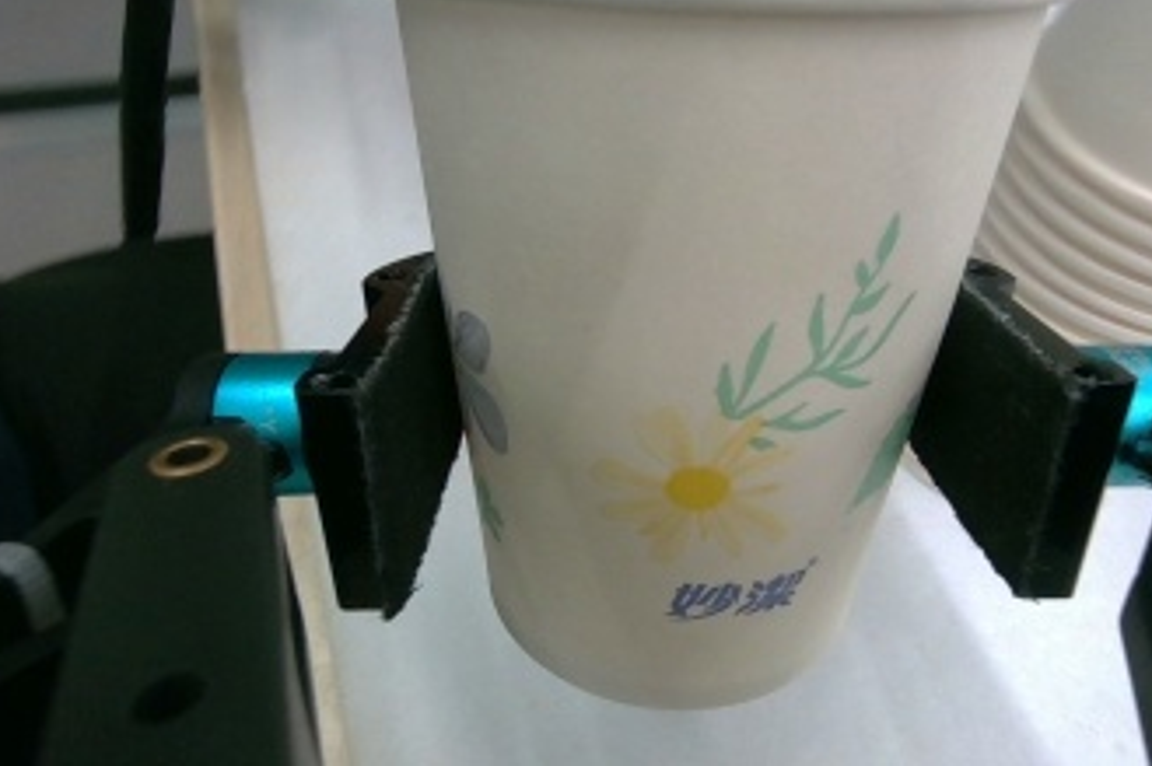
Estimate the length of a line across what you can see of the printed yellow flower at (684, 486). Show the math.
True size ≈ 1.7 cm
Opposite edges: (611, 486), (779, 486)
Apparent size = 779 − 611 = 168 px
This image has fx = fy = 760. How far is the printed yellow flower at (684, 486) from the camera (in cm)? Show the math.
Distance = focal length × true size ÷ apparent size = 760 × 1.7 ÷ 168 = 7.7 cm
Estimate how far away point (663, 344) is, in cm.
6.7
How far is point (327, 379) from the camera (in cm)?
6.9
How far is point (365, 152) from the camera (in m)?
0.273
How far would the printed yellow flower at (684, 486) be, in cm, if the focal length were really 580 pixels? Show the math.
Distance = focal length × true size ÷ apparent size = 580 × 1.7 ÷ 168 = 5.9 cm
